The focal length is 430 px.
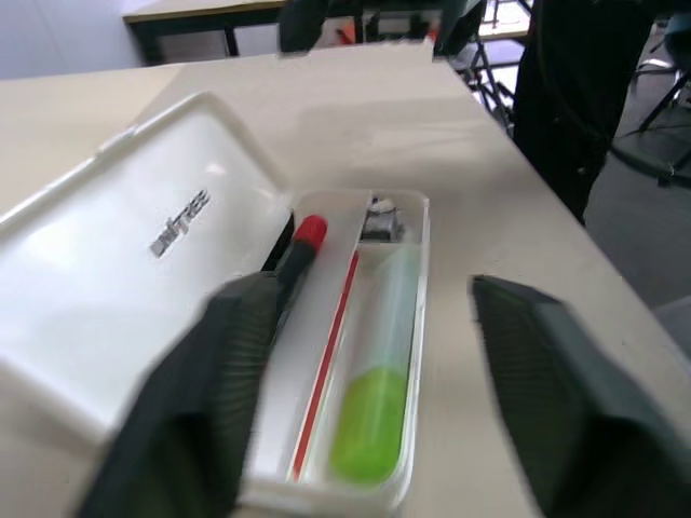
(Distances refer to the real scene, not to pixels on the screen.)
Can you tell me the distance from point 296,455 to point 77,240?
111 mm

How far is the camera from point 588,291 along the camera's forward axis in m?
0.219

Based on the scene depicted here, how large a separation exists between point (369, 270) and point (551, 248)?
109mm

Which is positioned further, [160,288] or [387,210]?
[387,210]

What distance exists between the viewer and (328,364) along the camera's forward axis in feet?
0.618

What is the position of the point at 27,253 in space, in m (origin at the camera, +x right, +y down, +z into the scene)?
(-0.102, -0.002, 0.136)

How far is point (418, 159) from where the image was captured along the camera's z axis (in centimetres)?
35.3

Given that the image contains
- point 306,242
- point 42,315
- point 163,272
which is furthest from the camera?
point 306,242

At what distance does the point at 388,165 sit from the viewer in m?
0.346

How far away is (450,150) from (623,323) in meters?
0.208

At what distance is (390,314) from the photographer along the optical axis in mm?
208

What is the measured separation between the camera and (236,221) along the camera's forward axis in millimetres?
220

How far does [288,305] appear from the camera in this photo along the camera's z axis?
0.214 metres

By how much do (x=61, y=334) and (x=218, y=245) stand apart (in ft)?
0.268

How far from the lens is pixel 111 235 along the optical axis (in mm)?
162

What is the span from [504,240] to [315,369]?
0.145 metres

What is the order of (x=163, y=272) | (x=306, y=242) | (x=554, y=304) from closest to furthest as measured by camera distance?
(x=554, y=304), (x=163, y=272), (x=306, y=242)

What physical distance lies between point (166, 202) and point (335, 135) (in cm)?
24.7

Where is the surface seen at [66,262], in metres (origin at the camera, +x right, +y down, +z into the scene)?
(-0.095, 0.001, 0.145)

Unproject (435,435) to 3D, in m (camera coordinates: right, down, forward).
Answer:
(0.035, 0.066, 0.159)

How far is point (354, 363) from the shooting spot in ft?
0.613

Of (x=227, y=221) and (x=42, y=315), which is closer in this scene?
(x=42, y=315)

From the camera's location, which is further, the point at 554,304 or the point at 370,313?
the point at 370,313
